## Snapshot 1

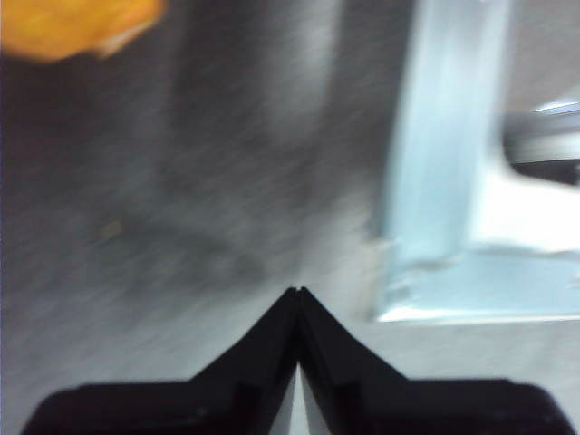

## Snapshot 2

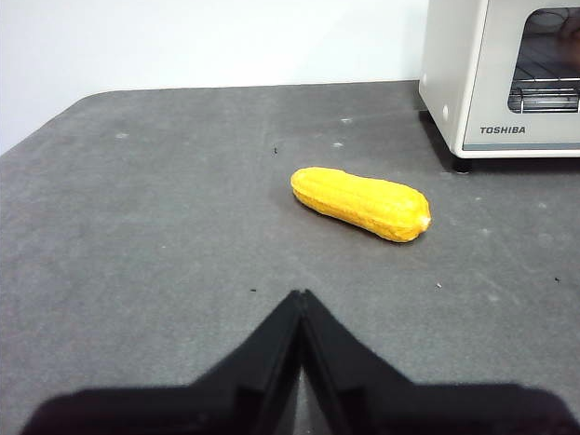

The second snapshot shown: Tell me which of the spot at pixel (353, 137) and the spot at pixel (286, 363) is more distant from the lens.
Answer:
The spot at pixel (353, 137)
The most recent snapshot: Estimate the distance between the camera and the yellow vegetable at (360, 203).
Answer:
342 mm
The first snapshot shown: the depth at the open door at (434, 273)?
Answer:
103 mm
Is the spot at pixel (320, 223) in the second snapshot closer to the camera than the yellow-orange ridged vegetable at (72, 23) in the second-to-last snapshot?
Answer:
No
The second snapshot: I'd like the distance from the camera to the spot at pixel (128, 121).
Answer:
635 mm
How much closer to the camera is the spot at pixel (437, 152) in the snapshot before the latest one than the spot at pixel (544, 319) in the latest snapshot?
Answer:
171 mm
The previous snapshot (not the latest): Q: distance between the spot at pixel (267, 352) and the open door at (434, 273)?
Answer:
46 mm
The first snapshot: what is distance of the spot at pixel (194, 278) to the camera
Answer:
130 mm
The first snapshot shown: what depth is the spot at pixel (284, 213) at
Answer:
141 mm
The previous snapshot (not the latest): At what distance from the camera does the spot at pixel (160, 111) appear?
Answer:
119 mm
